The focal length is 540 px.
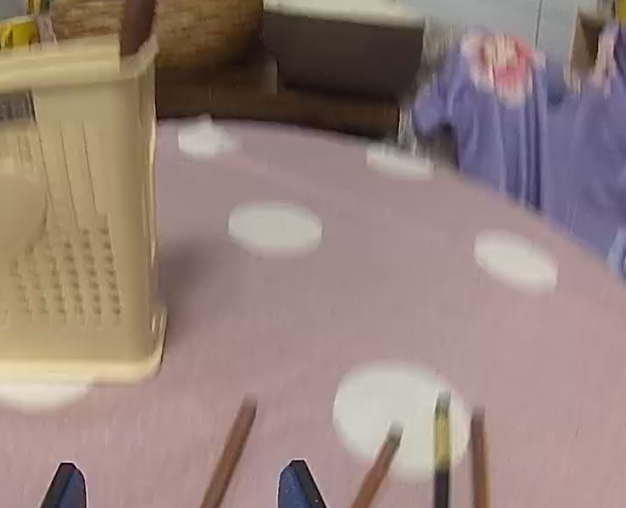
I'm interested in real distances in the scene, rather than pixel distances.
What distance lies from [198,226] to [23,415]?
0.204 m

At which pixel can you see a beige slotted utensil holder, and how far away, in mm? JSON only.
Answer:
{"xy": [23, 236], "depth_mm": 206}

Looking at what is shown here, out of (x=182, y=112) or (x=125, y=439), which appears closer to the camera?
(x=125, y=439)

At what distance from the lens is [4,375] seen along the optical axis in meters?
0.244

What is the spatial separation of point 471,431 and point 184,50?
0.714 meters

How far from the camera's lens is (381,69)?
72.9 centimetres

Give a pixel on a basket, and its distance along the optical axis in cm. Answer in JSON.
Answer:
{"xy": [183, 16], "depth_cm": 74.3}

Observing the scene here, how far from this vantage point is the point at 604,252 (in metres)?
0.804

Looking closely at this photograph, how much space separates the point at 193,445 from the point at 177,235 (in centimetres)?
19.3

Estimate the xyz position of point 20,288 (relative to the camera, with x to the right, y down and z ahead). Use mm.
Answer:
(-133, 13, 223)

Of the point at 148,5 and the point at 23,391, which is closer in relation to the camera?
the point at 148,5

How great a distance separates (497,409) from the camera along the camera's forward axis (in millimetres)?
269

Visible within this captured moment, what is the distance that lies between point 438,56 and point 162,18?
0.438 m

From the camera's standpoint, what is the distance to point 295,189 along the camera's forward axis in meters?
0.470

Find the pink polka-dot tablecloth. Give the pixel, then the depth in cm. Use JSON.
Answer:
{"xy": [357, 316], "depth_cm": 32.3}

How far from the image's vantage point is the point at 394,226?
42.8cm

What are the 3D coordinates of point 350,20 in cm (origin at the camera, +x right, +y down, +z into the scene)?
(6.3, -30.8, 67.3)

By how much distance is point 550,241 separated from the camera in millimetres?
445

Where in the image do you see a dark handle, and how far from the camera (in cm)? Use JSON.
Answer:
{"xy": [140, 7], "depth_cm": 21.3}

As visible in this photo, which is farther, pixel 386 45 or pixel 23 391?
pixel 386 45

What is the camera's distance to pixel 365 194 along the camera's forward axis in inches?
18.69
